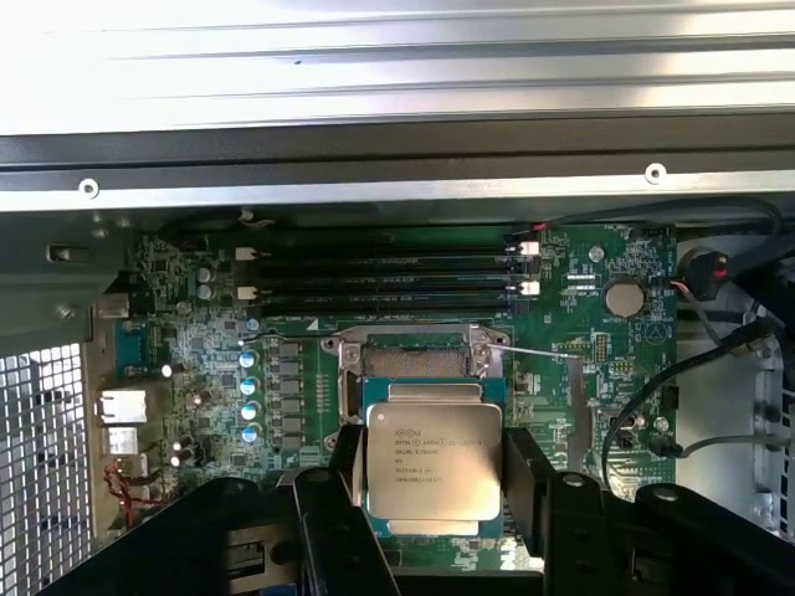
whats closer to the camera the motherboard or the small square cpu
small square cpu
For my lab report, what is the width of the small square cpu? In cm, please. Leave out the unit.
3.9
